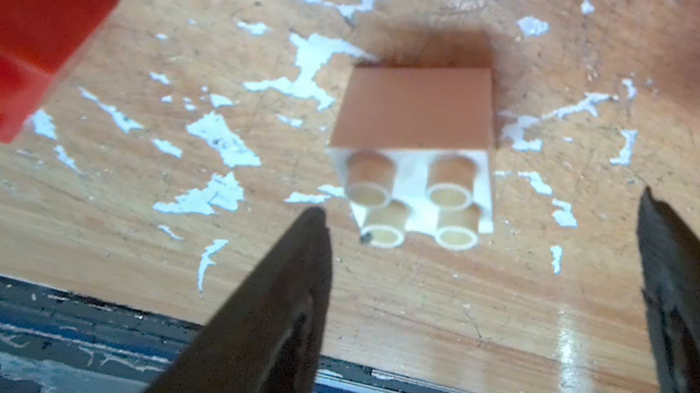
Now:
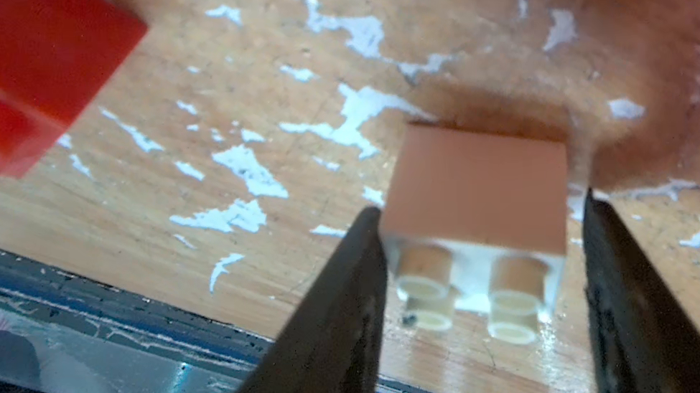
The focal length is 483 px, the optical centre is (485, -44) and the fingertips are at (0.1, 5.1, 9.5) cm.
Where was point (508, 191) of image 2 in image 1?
[438, 105]
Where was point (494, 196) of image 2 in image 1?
[425, 110]
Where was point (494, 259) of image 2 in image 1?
[429, 162]
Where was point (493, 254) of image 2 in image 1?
[427, 157]
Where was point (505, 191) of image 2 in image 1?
[435, 105]
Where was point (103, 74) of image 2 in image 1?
[82, 35]
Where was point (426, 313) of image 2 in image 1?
[380, 226]
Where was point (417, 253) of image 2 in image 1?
[362, 163]
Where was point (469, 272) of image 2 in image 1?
[411, 179]
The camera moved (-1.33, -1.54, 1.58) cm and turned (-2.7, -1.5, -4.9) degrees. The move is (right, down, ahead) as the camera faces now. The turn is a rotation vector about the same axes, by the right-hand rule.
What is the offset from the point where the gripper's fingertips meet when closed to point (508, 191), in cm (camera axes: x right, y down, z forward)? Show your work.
Match in image 1: (438, 105)
Lens distortion: small
Corrected for the turn = (438, 105) rotated by (2.7, 1.5, 4.9) degrees = (440, 76)
Parallax in y = 76 − 191 = -115 px
Pixels from centre = 76 − (-44) = 120 px
Depth = (focal length × move down − pixels from centre × move ahead) ÷ parallax = (483 × (-1.54) − 120 × 1.58) ÷ (-115) = (-743.82 − 189.6) ÷ (-115) = -933.42 ÷ (-115) = 8.1 cm
Right of the camera ≈ 0.4 cm
Down from the camera ≈ 3.7 cm
Offset = (right, down, depth) − fingertips = (0.4, 3.7, 8.1) − (0.1, 5.1, 9.5) = (0.3, -1.4, -1.4) cm
Would closing now pinch that exact spot? no
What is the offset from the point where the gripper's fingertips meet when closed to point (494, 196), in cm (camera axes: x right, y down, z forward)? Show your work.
Match in image 1: (425, 110)
Lens distortion: small
Corrected for the turn = (425, 110) rotated by (2.7, 1.5, 4.9) degrees = (427, 80)
Parallax in y = 80 − 196 = -116 px
Pixels from centre = 80 − (-44) = 124 px
Depth = (focal length × move down − pixels from centre × move ahead) ÷ parallax = (483 × (-1.54) − 124 × 1.58) ÷ (-116) = (-743.82 − 195.92) ÷ (-116) = -939.74 ÷ (-116) = 8.1 cm
Right of the camera ≈ 0.2 cm
Down from the camera ≈ 3.8 cm
Offset = (right, down, depth) − fingertips = (0.2, 3.8, 8.1) − (0.1, 5.1, 9.5) = (0.1, -1.3, -1.4) cm
Would closing now pinch that exact spot? maybe
